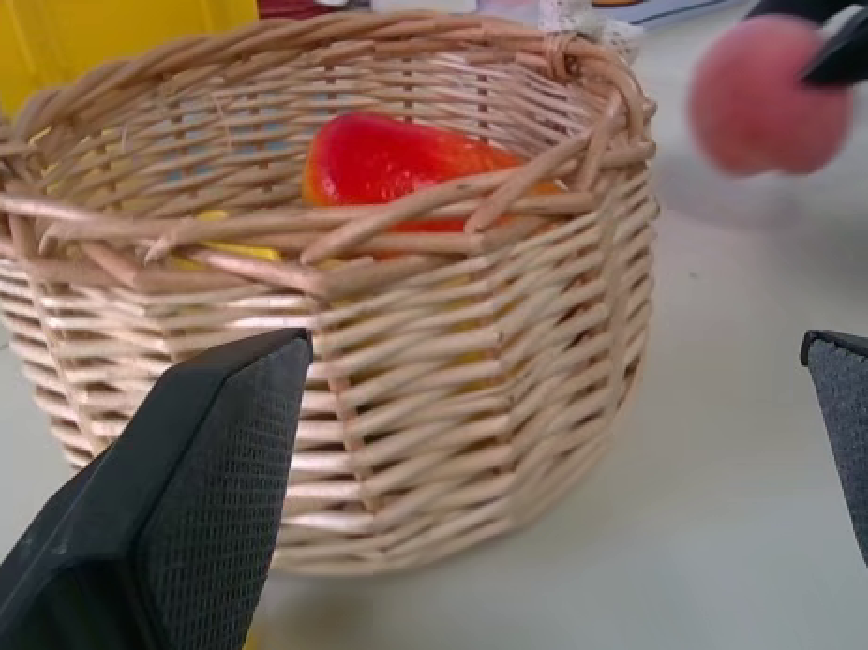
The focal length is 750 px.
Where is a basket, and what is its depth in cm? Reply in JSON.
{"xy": [364, 358], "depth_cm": 15.8}
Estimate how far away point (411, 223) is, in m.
0.156
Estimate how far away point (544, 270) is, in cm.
17.4
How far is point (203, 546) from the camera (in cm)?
6.8
